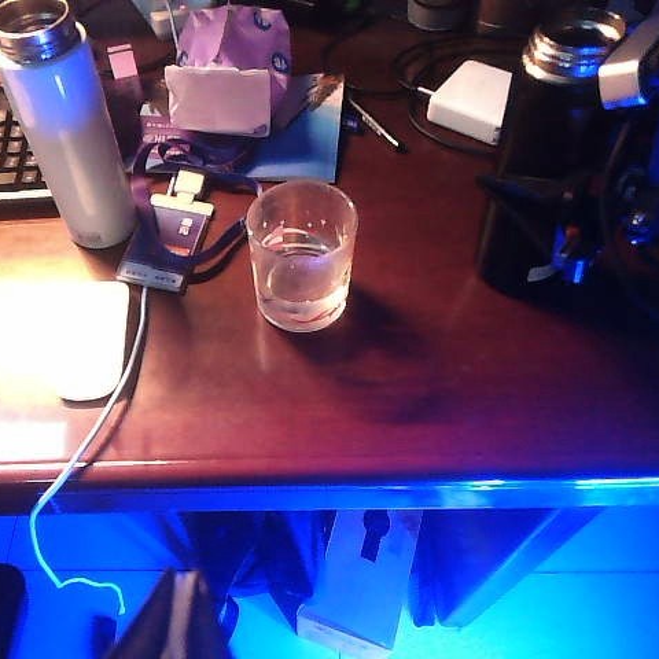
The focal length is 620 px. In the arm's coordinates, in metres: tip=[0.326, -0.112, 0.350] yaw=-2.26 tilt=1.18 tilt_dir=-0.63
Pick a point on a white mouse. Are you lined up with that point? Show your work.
White mouse: at (92, 356)
Going straight down, the gripper lands: below the picture
Error right in the picture: about -0.150 m
Error up in the picture: about 0.255 m
Picture right, in the arm's axes = (cos(yaw), sin(yaw)) = (cos(-2.26), sin(-2.26)) = (-0.636, -0.772)
Picture up, in the arm's axes = (-sin(yaw), cos(yaw)) = (0.772, -0.636)
Move = error right * picture right + error up * picture up = -0.150 * (-0.636, -0.772) + 0.255 * (0.772, -0.636) = (0.292, -0.046) m
Target = tip + move = (0.326, -0.112) + (0.292, -0.046) = (0.618, -0.158) m
Length of the move = sqrt(0.292^2 + (-0.046)^2) = 0.296 m
Lined up (within 0.02 m)? 0.296 >= 0.02, so no
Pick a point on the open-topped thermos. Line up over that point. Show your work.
Open-topped thermos: at (542, 121)
Going straight down, the gripper lands: below the picture
Error right in the picture: about 0.166 m
Error up in the picture: about 0.308 m
Picture right, in the arm's axes = (cos(yaw), sin(yaw)) = (cos(-2.26), sin(-2.26)) = (-0.636, -0.772)
Picture up, in the arm's axes = (-sin(yaw), cos(yaw)) = (0.772, -0.636)
Move = error right * picture right + error up * picture up = 0.166 * (-0.636, -0.772) + 0.308 * (0.772, -0.636) = (0.132, -0.324) m
Target = tip + move = (0.326, -0.112) + (0.132, -0.324) = (0.458, -0.436) m
Length of the move = sqrt(0.132^2 + (-0.324)^2) = 0.350 m
Lined up before moving (within 0.02 m)? 0.350 >= 0.02, so no
